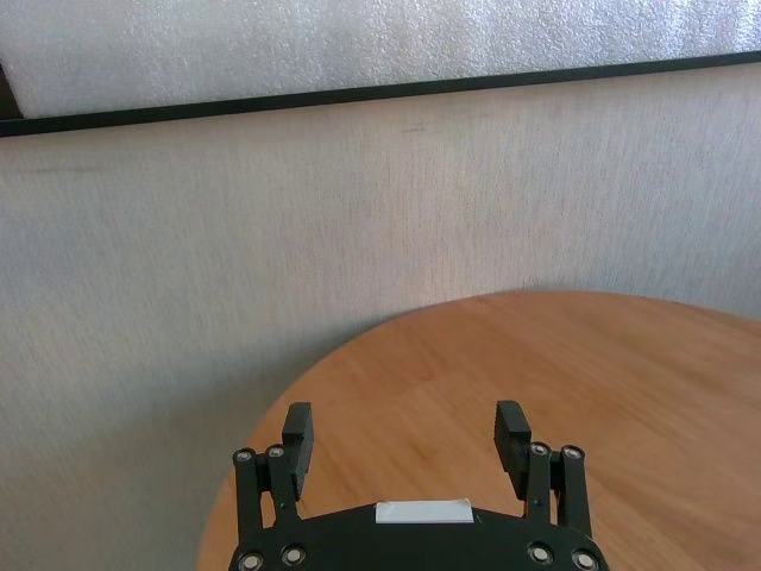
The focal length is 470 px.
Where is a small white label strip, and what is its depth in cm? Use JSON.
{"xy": [453, 510], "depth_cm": 10.7}
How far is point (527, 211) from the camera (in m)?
0.537
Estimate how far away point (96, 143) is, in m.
0.392
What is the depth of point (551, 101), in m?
0.485
